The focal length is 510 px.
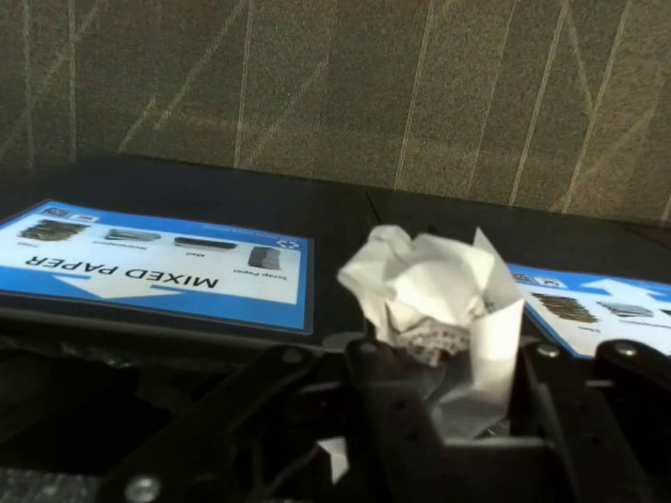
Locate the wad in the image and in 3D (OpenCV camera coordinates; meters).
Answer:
(430, 279), at (0.025, 0.007, 0.135)

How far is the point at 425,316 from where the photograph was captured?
13.4cm

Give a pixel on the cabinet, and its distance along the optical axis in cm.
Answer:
(326,203), 74.5 cm

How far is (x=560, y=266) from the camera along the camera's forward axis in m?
0.618

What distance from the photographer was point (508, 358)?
125 millimetres

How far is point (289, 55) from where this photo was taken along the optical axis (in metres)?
0.879

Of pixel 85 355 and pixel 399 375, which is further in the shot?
pixel 85 355

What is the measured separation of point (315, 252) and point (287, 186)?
320mm

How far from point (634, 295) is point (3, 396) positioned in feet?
2.037

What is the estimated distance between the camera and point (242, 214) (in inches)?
24.43

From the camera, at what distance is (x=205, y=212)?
1.976ft

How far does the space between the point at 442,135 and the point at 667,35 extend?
1.304ft

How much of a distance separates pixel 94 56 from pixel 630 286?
0.881m

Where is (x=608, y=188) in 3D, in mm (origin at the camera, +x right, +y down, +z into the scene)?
(502, -117, 970)

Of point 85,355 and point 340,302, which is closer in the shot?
point 85,355

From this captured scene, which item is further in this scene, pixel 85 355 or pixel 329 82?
pixel 329 82

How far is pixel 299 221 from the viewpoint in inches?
24.70

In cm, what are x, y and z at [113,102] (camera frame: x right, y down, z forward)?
(-39.5, -26.6, 89.8)

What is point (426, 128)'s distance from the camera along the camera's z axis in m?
0.926
